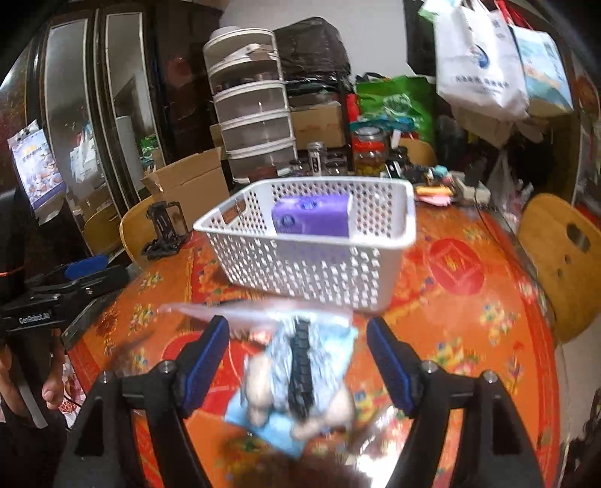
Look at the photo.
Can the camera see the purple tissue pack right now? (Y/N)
Y
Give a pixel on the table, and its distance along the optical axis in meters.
(470,327), 0.238 m
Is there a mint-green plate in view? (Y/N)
N
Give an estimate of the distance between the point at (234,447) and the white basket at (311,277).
Approximately 0.222 m.
